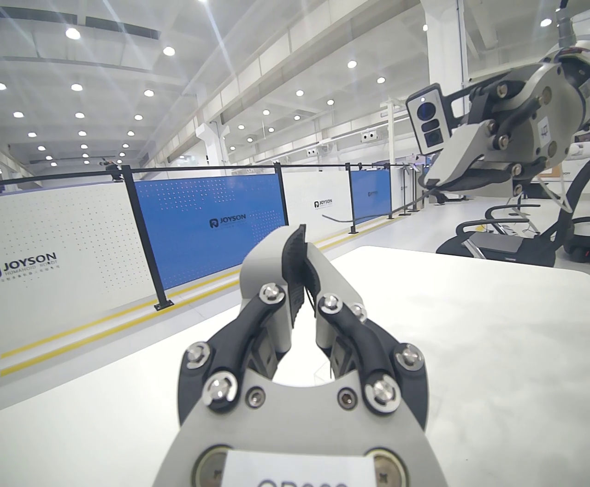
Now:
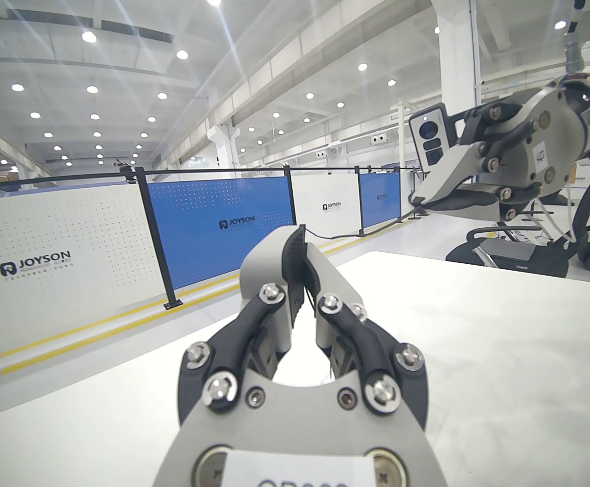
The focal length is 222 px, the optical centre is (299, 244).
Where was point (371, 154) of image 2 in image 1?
[362, 152]
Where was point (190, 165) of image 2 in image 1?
[178, 164]
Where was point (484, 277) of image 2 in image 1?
[477, 267]
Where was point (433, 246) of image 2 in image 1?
[423, 241]
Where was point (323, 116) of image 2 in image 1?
[313, 114]
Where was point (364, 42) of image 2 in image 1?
[353, 39]
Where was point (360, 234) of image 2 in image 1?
[352, 231]
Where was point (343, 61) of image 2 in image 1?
[332, 58]
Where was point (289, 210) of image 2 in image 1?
[280, 207]
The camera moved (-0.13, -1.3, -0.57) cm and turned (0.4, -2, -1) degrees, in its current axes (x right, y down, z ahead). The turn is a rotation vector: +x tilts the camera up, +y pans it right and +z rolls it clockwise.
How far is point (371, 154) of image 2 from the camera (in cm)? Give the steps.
Match in image 1: (362, 152)
Lens distortion: small
Corrected for the turn = (362, 152) rotated by (-0.4, 2, 1) degrees = (372, 154)
Disparity in x = 372 - 371 = 1 px, too small to triangulate
Depth ≈ 559.4 cm
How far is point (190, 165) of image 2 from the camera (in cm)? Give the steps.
Match in image 1: (178, 164)
Lens distortion: small
Corrected for the turn = (178, 164) rotated by (-0.4, 2, 1) degrees = (190, 165)
Disparity in x = 190 - 190 = 0 px, too small to triangulate
Depth ≈ 646.3 cm
